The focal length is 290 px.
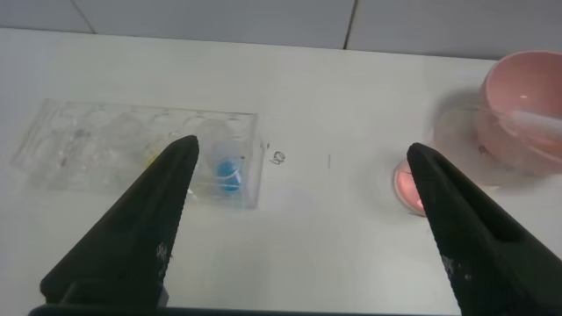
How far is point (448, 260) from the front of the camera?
9.0cm

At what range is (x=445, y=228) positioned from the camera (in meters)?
0.091

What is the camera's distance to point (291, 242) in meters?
0.310

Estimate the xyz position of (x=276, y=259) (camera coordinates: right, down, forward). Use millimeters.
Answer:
(-3, 104, 303)

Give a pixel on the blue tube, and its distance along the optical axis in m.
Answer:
(230, 171), 0.287 m

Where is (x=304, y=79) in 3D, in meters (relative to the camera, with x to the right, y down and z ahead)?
(0.036, -0.117, 0.411)

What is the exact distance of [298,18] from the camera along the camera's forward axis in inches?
15.55

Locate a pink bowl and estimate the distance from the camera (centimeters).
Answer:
(527,114), 35.8 centimeters

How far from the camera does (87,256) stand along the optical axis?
6.7cm

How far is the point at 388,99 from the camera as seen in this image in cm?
39.3

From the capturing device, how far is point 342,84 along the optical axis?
40.5cm

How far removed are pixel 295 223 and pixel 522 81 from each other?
329 mm

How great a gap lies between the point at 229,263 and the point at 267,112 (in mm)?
197

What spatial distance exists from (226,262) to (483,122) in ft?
1.057

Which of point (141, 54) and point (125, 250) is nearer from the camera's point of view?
point (125, 250)

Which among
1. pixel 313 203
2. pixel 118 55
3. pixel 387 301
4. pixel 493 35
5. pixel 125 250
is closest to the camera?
pixel 125 250

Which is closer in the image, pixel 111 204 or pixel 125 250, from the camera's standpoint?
pixel 125 250

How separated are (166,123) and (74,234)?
167 mm

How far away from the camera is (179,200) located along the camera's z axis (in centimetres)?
9.7
